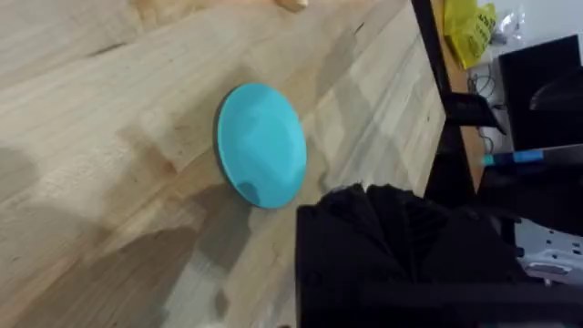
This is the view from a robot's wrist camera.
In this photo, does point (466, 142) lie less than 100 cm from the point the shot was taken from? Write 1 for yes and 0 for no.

0

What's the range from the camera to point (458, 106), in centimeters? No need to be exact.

122 cm

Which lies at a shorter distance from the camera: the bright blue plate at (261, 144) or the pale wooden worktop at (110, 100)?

The pale wooden worktop

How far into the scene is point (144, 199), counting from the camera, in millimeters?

214 mm

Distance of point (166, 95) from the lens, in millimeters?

237 mm

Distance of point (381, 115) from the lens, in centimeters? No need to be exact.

54 cm

